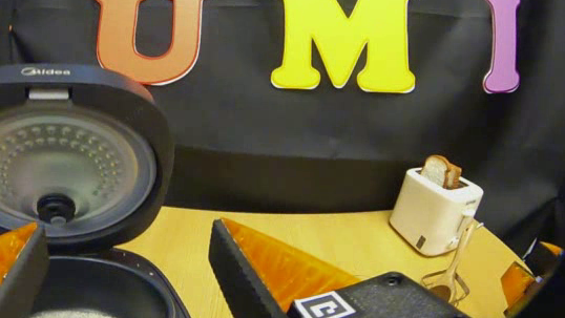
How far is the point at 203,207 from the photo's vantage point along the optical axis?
827 mm

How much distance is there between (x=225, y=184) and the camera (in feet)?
2.605

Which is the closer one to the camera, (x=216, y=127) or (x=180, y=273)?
(x=180, y=273)

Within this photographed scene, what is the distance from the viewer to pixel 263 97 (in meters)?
0.722

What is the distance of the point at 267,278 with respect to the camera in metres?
0.111

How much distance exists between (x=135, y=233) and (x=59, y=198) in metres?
0.105

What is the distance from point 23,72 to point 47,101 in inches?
1.17

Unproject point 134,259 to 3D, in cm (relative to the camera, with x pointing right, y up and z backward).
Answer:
(-15.1, -13.6, -33.9)

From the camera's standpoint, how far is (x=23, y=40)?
2.052 feet

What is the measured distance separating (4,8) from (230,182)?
83.3cm

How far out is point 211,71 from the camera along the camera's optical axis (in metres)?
0.708

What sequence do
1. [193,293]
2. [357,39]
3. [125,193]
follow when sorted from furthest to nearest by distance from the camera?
1. [357,39]
2. [193,293]
3. [125,193]

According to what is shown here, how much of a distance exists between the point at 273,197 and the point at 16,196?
626mm

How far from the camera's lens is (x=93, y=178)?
275 mm

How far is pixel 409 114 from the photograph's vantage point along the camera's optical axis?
0.721 meters

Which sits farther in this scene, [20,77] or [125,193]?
[125,193]

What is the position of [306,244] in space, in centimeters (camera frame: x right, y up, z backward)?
(6.4, -20.4, -70.5)

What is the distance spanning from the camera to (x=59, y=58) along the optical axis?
0.658m

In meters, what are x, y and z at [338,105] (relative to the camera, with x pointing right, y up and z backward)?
(0.127, 0.123, -0.723)

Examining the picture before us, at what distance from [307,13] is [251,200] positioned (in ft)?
1.659

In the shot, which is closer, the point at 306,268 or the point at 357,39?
the point at 306,268

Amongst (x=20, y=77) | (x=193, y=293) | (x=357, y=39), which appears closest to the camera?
(x=20, y=77)

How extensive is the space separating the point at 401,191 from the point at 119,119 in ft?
2.245
